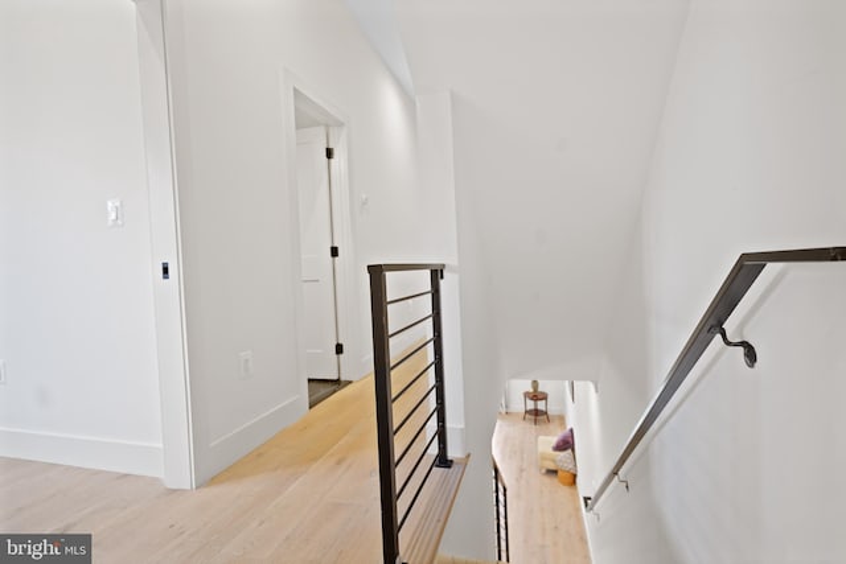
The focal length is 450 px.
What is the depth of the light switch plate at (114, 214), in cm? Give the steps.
Edge pixels: (113, 199), (114, 226)
True size ≈ 12.0 cm
Apparent size = √((114 - 113)² + (226 - 199)²) = 27 px
Depth = focal length · true size / apparent size = 450 · 12.0 / 27 = 200.0 cm
